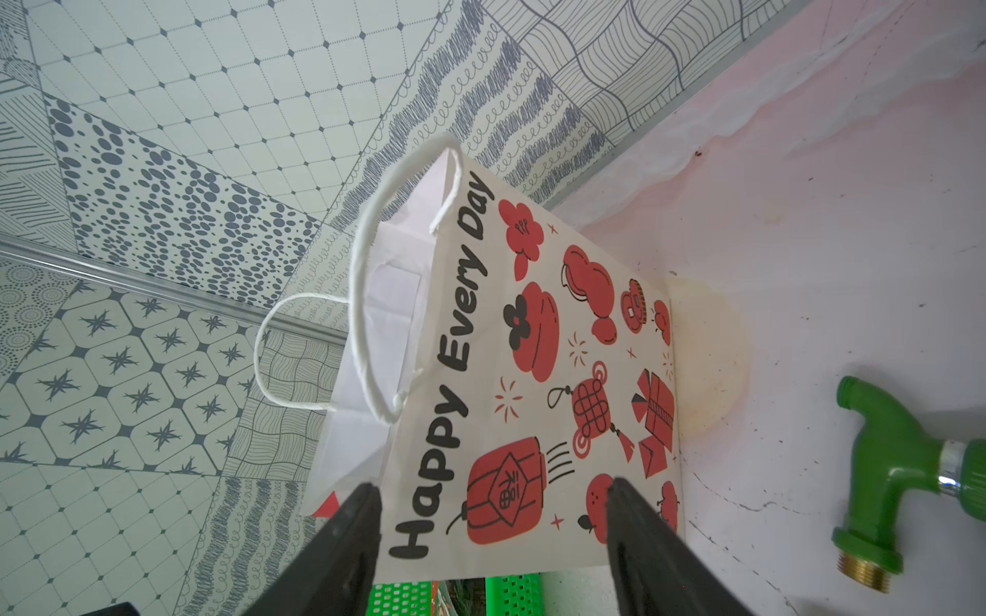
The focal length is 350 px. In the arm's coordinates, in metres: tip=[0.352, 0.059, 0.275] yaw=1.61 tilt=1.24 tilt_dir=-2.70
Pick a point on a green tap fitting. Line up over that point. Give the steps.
Green tap fitting: at (896, 468)
Spot straight below the gripper: (778, 533)
Gap right in the image ≈ 0.072 m
Gap up in the image ≈ 0.025 m
Image right, in the arm's axes = (cos(yaw), sin(yaw)) = (cos(1.61), sin(1.61)) = (-0.039, 0.999)
Image up, in the arm's axes = (-sin(yaw), cos(yaw)) = (-0.999, -0.039)
Move = gap right × image right + gap up × image up = 0.072 × (-0.039, 0.999) + 0.025 × (-0.999, -0.039) = (-0.028, 0.071) m
Goal = tip + move = (0.352, 0.059) + (-0.028, 0.071) = (0.324, 0.130) m
Length of the move = √((-0.028)² + 0.071²) = 0.076 m
Lined up already (within 0.02 m)? 0.076 ≥ 0.02, so no
